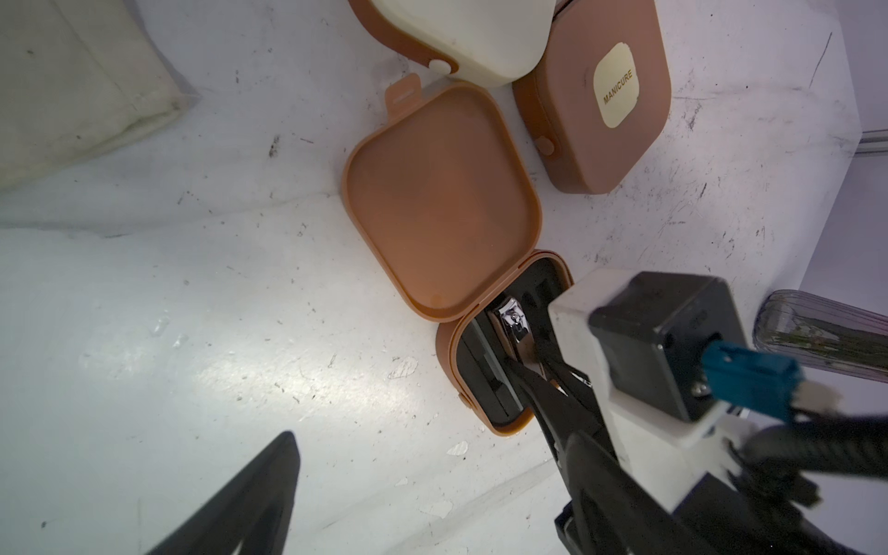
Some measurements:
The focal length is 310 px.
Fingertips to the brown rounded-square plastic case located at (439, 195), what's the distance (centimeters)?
12.4 cm
